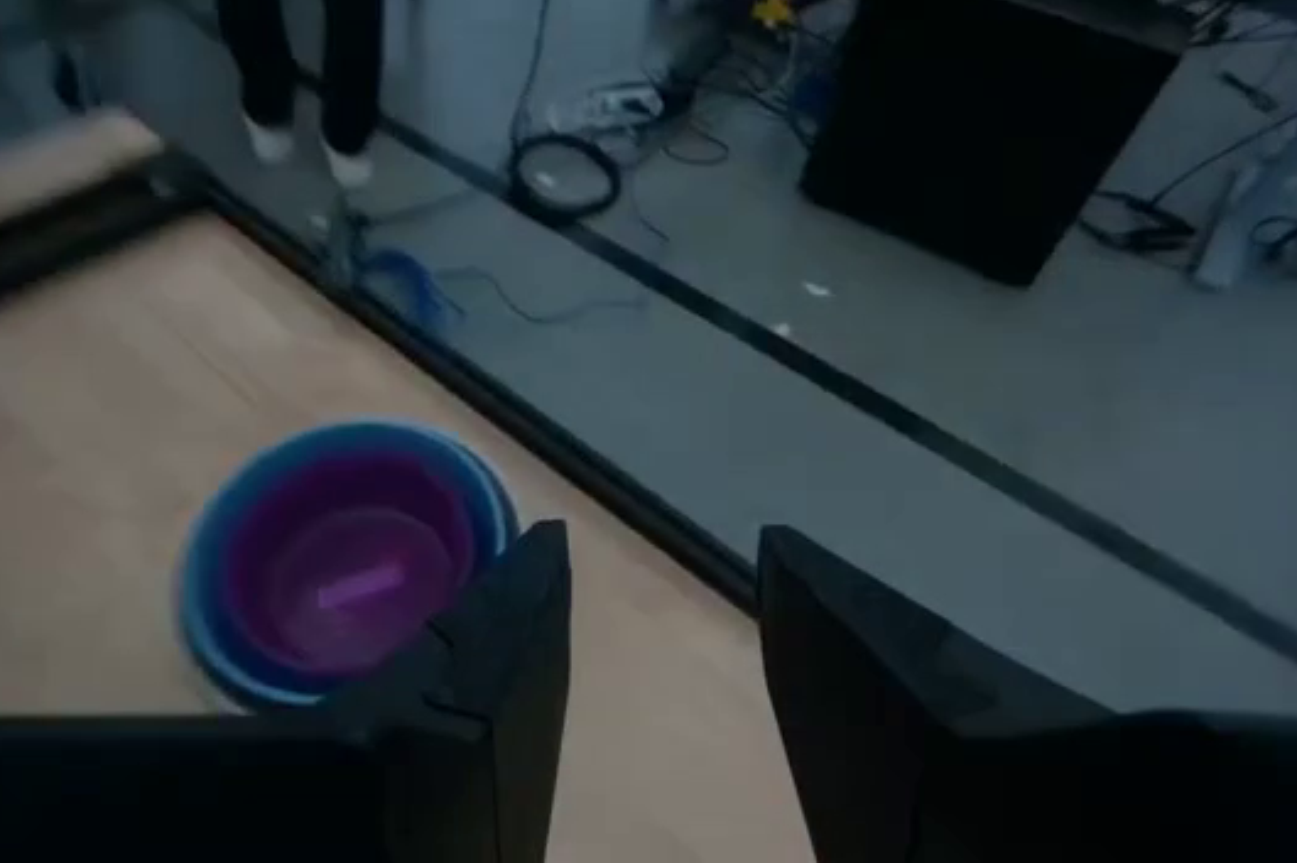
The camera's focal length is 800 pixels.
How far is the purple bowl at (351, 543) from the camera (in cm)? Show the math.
True span ≈ 12.0 cm
Edges: (249, 641), (436, 479)
Apparent span = √((436 - 249)² + (641 - 479)²) = 247 px
Distance from the camera = focal length × true span / apparent span = 800 × 12.0 / 247 = 38.9 cm
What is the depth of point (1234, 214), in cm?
205.5
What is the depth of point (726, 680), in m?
0.449
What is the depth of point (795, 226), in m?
1.949
